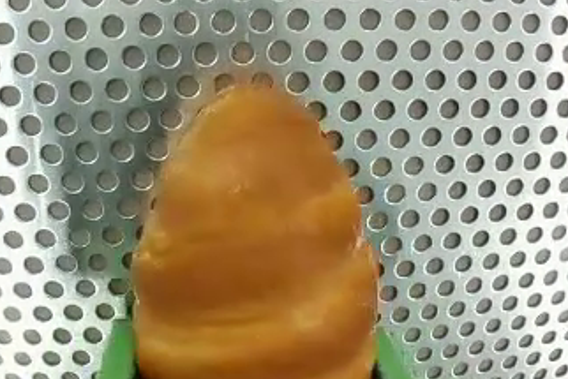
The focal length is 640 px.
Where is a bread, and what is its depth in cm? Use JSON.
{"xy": [254, 270], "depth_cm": 11.2}
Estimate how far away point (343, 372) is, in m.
0.113
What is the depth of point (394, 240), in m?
0.159
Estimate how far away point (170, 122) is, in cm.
14.3
